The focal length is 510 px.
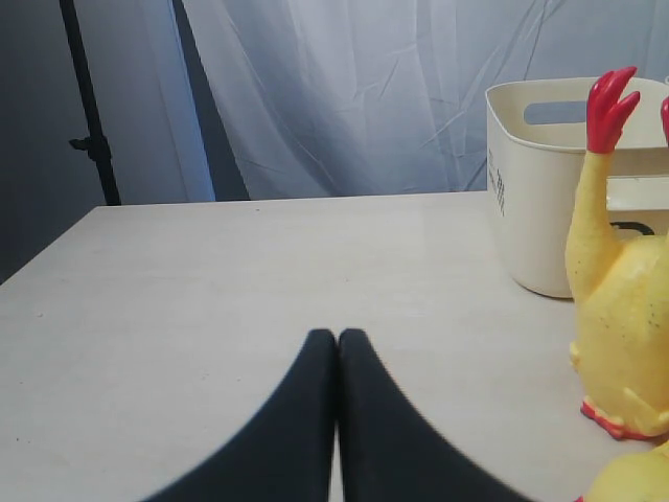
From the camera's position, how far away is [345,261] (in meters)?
0.55

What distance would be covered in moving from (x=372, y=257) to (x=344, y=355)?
0.45 metres

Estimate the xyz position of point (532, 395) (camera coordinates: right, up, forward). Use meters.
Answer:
(0.140, -0.118, 0.364)

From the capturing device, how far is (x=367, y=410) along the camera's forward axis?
82 millimetres

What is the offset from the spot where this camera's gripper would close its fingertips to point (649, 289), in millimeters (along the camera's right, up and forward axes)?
(166, -1, 156)

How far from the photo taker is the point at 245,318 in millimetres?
474

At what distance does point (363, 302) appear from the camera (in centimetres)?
48.0

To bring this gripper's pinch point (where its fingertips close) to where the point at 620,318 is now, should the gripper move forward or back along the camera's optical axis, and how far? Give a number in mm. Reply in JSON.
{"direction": "forward", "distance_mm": 169}

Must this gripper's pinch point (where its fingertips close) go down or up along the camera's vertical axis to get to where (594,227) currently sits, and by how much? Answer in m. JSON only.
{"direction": "up", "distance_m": 0.032}

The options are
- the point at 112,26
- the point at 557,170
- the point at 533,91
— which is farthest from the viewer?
the point at 112,26

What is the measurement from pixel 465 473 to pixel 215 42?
89.7cm

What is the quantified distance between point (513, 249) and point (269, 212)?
0.33 m

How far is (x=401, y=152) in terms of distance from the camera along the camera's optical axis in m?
0.83

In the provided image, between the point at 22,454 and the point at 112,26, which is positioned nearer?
the point at 22,454

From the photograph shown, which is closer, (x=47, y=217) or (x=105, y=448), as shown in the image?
(x=105, y=448)

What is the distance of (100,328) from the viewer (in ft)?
1.58

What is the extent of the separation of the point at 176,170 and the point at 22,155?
0.906 ft

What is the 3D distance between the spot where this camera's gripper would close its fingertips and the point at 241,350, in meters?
0.33

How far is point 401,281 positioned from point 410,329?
0.243 feet

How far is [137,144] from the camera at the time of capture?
1.04m

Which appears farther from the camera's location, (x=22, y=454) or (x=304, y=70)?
(x=304, y=70)

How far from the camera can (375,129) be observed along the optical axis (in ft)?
2.71

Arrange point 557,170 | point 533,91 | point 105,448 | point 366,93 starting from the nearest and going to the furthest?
point 105,448 < point 557,170 < point 533,91 < point 366,93

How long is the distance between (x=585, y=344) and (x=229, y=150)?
797 mm

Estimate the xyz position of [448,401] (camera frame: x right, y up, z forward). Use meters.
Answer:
(0.082, -0.122, 0.366)

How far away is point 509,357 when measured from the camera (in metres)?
0.40

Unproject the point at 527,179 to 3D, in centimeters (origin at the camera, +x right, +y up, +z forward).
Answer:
(15.7, 3.9, 41.7)
